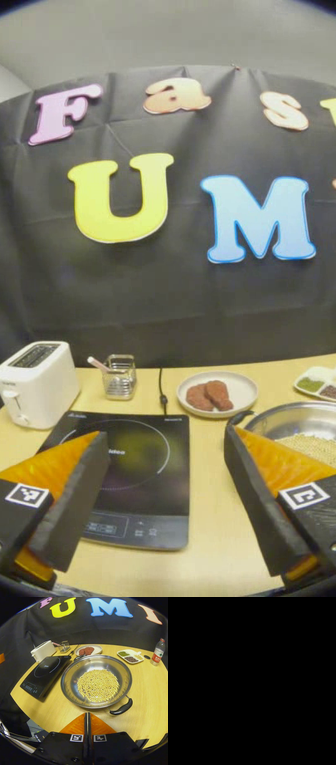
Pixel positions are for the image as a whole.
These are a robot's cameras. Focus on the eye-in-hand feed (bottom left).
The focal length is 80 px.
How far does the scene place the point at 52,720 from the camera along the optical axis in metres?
0.238

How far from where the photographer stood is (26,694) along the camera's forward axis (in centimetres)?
37.4

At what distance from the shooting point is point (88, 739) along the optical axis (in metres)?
0.059

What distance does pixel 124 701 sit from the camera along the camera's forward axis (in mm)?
234

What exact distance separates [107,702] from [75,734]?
0.195m

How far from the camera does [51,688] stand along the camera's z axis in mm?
354

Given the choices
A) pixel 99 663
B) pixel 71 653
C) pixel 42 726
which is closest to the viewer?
pixel 42 726

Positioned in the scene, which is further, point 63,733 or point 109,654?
point 109,654

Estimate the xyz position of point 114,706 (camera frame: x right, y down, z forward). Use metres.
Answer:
(0.105, 0.102, 0.231)

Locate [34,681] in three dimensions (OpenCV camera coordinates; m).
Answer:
(-0.271, -0.001, 0.347)

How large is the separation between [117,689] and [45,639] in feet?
3.284

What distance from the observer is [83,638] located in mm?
599

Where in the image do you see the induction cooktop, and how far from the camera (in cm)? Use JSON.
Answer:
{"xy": [46, 672], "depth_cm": 36.9}

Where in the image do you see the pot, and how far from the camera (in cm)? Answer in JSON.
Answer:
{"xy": [96, 681], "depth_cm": 30.6}

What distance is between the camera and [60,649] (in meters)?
0.584

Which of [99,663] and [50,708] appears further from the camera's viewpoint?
[99,663]

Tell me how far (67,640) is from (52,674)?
550 millimetres

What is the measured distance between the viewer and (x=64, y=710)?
261mm

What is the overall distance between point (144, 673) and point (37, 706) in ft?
1.849

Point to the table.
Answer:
(154, 695)
